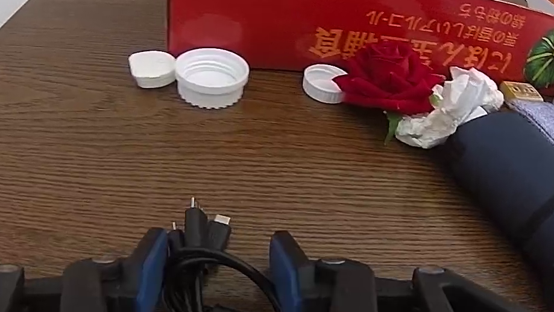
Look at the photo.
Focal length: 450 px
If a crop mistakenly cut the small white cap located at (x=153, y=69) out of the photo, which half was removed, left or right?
left

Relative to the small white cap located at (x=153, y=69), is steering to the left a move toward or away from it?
toward

